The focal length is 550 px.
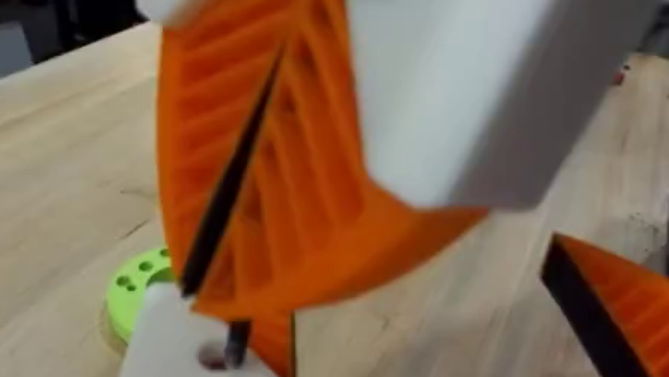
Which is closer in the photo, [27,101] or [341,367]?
[341,367]

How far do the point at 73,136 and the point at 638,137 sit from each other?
0.614 m

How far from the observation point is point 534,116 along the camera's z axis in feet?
0.274

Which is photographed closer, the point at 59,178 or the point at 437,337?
the point at 437,337

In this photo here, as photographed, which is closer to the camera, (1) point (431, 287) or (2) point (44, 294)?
(2) point (44, 294)

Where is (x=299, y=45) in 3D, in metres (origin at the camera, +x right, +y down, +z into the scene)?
(-0.007, -0.028, 0.110)

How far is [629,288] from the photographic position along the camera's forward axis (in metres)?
0.142

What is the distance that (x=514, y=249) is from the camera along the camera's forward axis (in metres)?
0.464

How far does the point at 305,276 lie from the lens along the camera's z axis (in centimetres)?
10.6

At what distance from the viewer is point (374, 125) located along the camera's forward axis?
8.9 cm

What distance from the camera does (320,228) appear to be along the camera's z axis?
0.106m

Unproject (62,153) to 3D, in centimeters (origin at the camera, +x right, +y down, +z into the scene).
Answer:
(-26.0, -3.4, 50.9)

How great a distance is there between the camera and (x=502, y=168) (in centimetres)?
8.6

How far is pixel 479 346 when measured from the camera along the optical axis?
1.227ft

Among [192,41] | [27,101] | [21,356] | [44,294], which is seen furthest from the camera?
[27,101]

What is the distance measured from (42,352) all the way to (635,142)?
24.62 inches

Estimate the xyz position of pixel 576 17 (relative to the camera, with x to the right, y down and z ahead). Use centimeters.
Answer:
(3.2, -2.2, 7.7)

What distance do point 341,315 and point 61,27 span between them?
8.356 ft

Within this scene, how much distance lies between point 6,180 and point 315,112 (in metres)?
0.461

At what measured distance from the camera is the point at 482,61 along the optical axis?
7.7 centimetres

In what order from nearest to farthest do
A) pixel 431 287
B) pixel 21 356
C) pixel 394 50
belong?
1. pixel 394 50
2. pixel 21 356
3. pixel 431 287

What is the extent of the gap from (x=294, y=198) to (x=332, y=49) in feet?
0.095

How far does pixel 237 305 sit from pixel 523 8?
8.1cm
